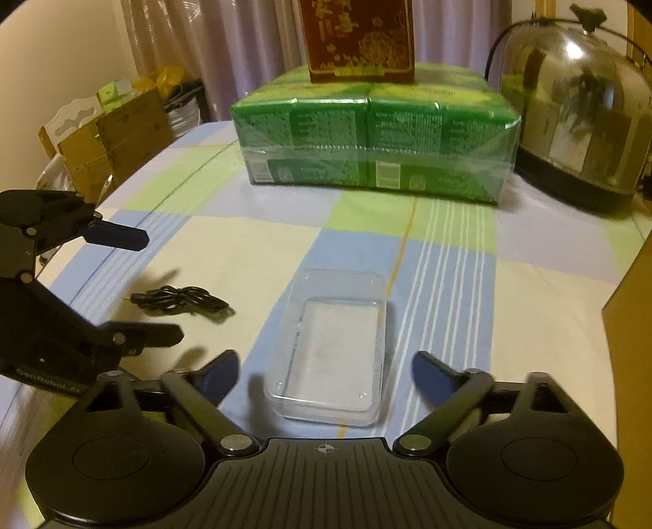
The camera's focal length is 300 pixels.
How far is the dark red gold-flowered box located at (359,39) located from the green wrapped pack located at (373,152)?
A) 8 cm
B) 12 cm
B)
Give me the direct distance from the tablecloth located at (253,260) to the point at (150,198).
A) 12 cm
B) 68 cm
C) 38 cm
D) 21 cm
D)
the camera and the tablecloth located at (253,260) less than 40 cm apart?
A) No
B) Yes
B)
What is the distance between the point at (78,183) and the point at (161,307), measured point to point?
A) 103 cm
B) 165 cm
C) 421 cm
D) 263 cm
A)
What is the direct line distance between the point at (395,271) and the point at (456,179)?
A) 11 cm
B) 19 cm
A)
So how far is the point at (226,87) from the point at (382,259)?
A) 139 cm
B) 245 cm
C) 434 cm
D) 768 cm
A)
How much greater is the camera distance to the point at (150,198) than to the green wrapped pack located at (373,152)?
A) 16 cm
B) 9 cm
B)
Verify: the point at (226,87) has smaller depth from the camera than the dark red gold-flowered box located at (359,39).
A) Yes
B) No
B)
